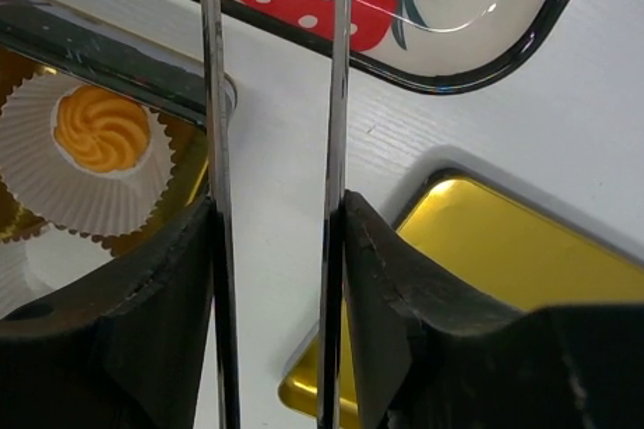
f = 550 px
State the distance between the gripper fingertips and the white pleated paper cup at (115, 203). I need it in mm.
Estimated at 131 mm.

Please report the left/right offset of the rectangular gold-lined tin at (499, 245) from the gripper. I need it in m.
Best guess: 0.11 m to the right.

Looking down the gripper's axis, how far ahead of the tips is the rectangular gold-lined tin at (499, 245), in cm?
Roughly 6 cm ahead of the tips.

